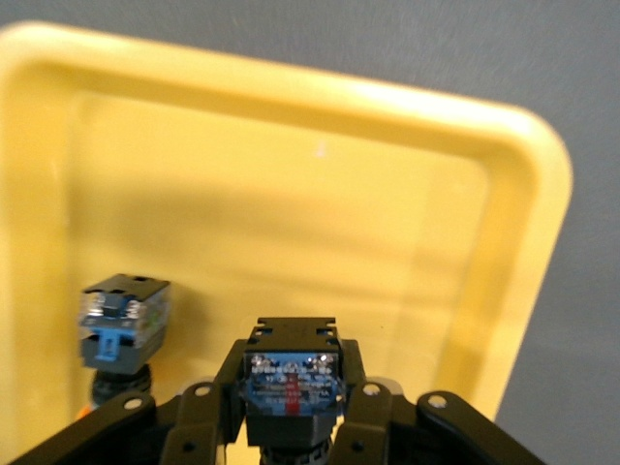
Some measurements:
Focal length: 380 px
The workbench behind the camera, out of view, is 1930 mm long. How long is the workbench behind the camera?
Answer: The workbench behind the camera is 1930 mm long.
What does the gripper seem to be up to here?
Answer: It seems to be picking up or putting down small electrical-looking parts at a shallow tray.
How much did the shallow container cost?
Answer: I can't tell its price from the photo.
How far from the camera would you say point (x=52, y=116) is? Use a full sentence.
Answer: Point (x=52, y=116) lies at roughly 0.177 meters from the camera.
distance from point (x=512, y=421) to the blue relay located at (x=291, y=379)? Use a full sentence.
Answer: The distance separating point (x=512, y=421) and the blue relay located at (x=291, y=379) is roughly 0.173 meters.
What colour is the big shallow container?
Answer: Yellow
